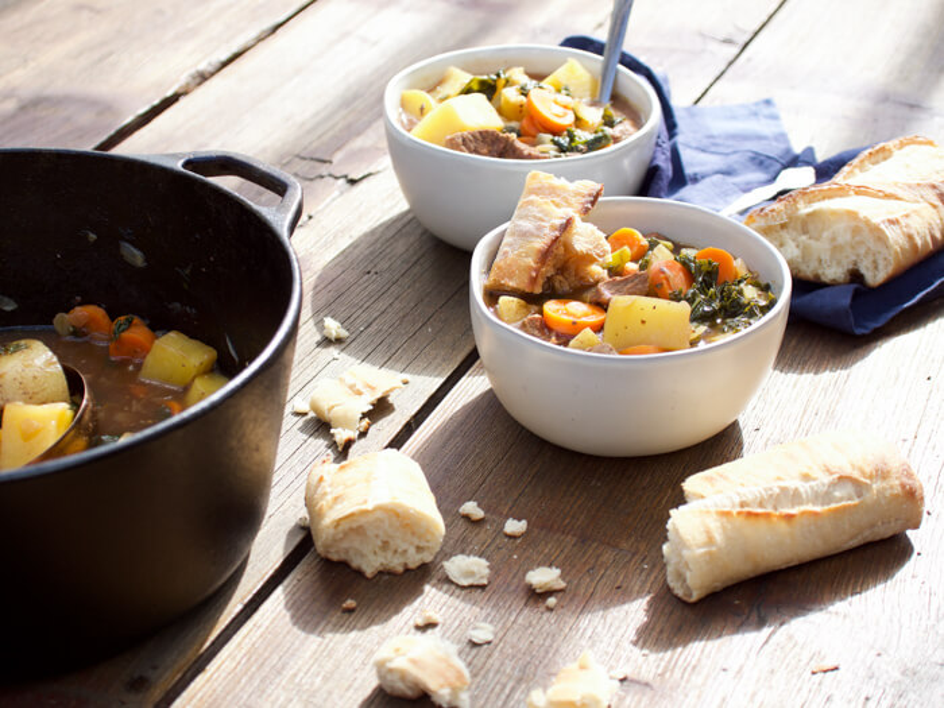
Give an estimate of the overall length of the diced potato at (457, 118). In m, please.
0.042 m
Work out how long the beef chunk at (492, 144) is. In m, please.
0.049 m
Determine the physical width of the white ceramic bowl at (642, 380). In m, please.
0.122 m
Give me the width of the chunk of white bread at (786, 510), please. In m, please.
0.044 m
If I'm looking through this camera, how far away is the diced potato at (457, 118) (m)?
0.774 m
